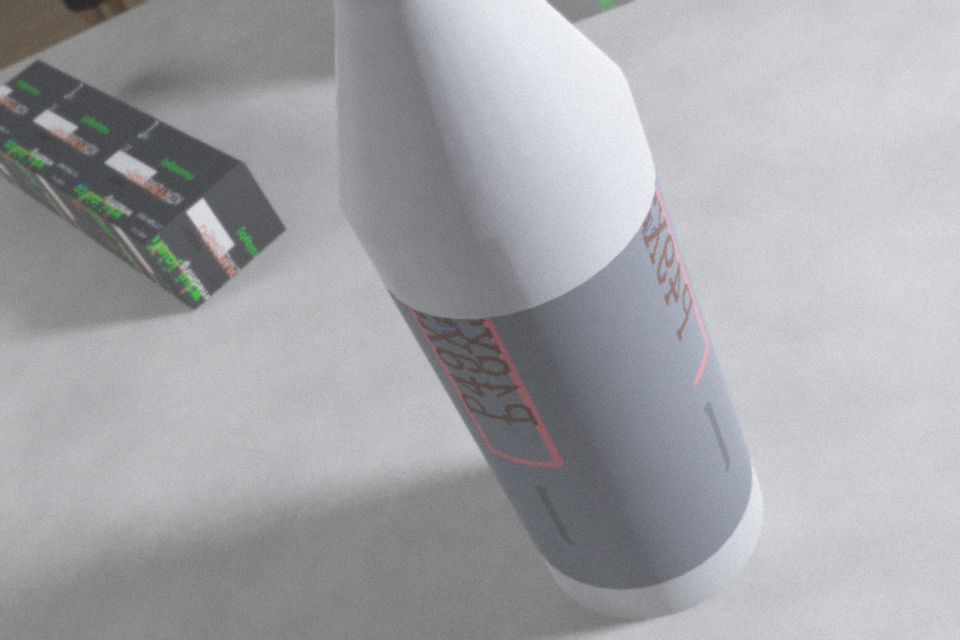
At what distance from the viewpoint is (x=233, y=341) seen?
0.440 meters

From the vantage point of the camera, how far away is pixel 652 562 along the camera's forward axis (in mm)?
288

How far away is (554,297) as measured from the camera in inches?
8.92

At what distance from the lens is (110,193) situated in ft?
1.536

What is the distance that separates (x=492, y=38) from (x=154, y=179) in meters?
0.288

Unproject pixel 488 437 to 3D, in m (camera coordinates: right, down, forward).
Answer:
(0.002, 0.026, 0.266)

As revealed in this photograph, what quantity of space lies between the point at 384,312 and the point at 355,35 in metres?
0.219

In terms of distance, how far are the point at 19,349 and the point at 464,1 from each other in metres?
0.340

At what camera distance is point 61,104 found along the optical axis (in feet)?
1.754

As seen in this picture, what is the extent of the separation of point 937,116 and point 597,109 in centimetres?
21.7

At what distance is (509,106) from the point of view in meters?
0.208

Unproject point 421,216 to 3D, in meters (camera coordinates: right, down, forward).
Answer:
(-0.010, -0.018, 0.216)

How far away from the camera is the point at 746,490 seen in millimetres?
299

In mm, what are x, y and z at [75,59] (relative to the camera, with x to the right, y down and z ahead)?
(-216, -139, 649)

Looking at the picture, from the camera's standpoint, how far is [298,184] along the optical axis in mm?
494

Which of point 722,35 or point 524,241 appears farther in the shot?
point 722,35

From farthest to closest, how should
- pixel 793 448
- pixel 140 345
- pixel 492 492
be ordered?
1. pixel 140 345
2. pixel 492 492
3. pixel 793 448

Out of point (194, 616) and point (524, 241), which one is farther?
point (194, 616)

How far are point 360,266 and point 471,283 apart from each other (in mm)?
225

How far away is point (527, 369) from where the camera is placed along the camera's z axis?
0.239 meters

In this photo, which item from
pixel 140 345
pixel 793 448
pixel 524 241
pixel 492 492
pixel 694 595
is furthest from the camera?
pixel 140 345
